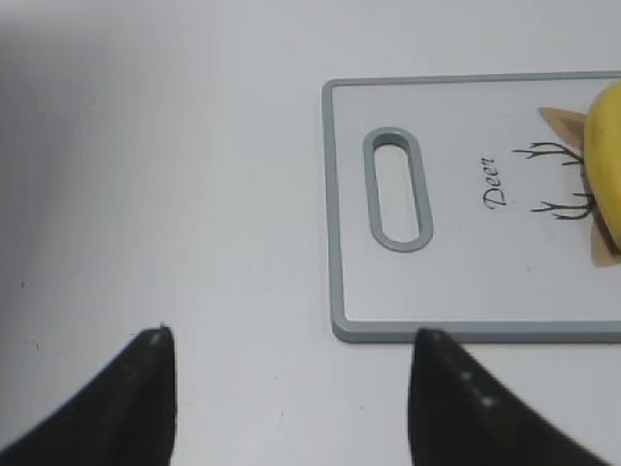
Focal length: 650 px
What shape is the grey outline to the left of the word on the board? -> It is a long, narrow rectangle with rounded ends.
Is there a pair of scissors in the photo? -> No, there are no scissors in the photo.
What is the depth value of point (x=596, y=272)? Report lengths in centimetres. -> 41.0 cm
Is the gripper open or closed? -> The gripper is open, with a wide gap between its two dark fingers.
I'd like the distance from the camera to point (x=430, y=363). Report lengths in centimetres. -> 10.5 cm
Give me the depth of the board seen at (x=434, y=293). Report lengths in centimetres. -> 40.2 cm
